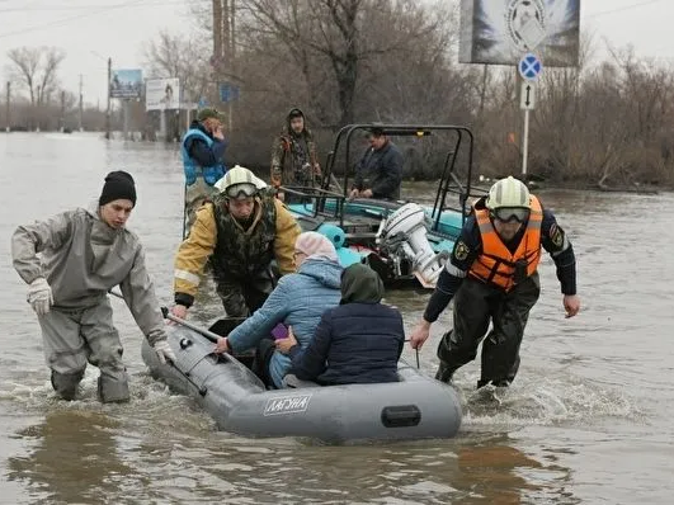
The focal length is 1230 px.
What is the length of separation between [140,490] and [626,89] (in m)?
34.3

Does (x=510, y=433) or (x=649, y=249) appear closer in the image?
(x=510, y=433)

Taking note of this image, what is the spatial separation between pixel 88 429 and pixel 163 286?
6546mm

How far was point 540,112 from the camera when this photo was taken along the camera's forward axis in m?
36.5

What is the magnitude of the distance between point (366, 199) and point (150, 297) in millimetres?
7262

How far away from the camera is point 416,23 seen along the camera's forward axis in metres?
39.2

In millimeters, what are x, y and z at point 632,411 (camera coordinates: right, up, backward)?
(2026, -1091, -8441)

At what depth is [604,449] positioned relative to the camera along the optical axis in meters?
7.33

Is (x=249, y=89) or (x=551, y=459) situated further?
(x=249, y=89)

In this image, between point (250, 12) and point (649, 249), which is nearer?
point (649, 249)

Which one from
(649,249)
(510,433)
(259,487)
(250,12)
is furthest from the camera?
(250,12)

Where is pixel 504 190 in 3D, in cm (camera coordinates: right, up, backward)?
(103, 38, -756)

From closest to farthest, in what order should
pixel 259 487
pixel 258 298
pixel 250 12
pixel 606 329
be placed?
pixel 259 487 → pixel 258 298 → pixel 606 329 → pixel 250 12

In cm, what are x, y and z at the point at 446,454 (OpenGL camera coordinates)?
(61, -114, -693)

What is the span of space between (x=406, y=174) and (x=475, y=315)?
90.9ft

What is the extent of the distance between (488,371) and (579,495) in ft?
6.48

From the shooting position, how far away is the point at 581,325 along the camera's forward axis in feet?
39.6

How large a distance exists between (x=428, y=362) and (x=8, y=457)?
4164 millimetres

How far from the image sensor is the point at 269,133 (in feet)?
131

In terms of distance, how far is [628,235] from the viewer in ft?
68.3

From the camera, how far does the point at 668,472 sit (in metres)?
6.94

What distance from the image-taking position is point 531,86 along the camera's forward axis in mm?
24039

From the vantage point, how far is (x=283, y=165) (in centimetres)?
1515
